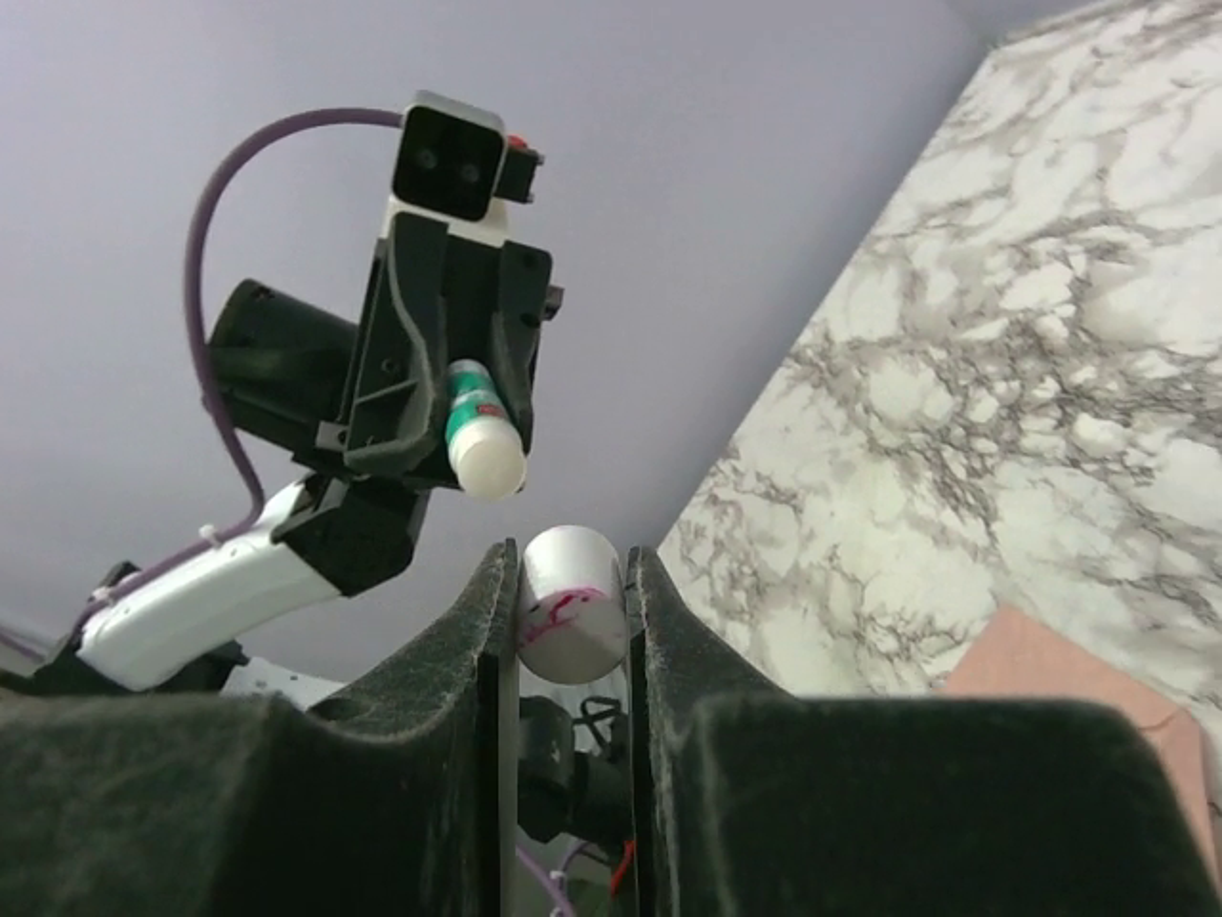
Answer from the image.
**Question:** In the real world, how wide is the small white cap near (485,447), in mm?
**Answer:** 18 millimetres

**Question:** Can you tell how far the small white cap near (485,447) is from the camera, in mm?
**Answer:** The camera is 187 millimetres from the small white cap near (485,447).

